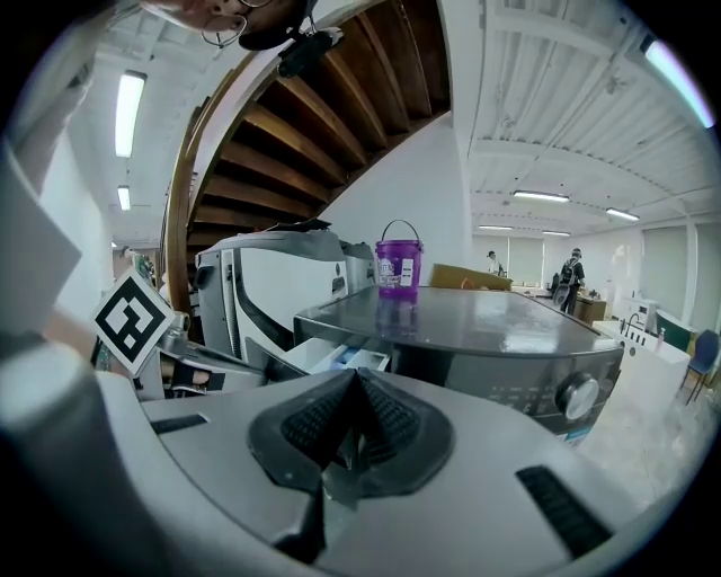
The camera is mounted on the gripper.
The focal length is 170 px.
(1) what depth is pixel (x=499, y=224) at
Solution: It's roughly 3.872 m from the lens.
(2) Camera-to-purple detergent bucket range?
Solution: Maybe 0.516 m.
(3) From the camera, how far is pixel (x=323, y=176)?
Solution: Around 1.458 m.
